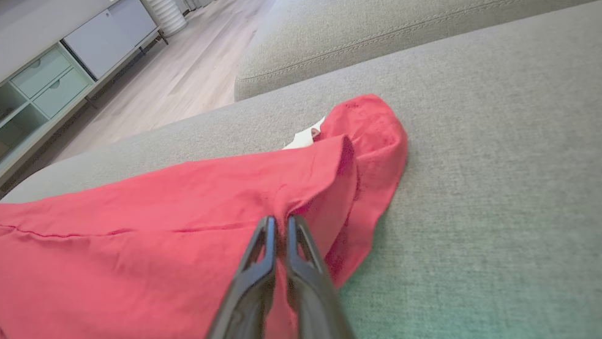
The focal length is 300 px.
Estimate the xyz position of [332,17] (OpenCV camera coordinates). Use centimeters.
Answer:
(4.3, -21.2, 44.8)

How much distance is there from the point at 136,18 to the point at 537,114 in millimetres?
3007

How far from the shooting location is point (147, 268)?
0.118 meters

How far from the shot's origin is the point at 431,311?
104mm

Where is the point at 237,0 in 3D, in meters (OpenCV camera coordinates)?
(-0.592, -1.567, 2.910)

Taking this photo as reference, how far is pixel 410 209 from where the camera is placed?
13.6cm

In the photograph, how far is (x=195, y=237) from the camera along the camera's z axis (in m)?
0.118

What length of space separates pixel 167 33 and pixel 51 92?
146.5 centimetres

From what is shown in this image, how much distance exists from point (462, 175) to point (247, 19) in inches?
93.72

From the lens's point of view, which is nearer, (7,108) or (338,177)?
(338,177)

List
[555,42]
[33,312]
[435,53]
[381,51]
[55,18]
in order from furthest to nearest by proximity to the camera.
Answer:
[55,18]
[381,51]
[435,53]
[555,42]
[33,312]

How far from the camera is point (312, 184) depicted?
0.121m

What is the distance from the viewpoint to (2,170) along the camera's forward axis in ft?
4.928

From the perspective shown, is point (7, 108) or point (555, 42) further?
point (7, 108)

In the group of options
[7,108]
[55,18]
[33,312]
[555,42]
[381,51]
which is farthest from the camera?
[55,18]

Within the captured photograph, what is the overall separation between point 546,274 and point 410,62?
18.9cm

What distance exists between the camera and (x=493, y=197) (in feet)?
0.419

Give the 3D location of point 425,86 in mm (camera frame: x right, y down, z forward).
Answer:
(81, -54, 209)

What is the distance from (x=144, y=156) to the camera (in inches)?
11.85

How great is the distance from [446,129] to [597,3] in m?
0.186

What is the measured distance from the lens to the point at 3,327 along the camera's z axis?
11.8 cm

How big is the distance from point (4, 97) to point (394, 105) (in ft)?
7.553

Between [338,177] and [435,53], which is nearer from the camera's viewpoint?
[338,177]
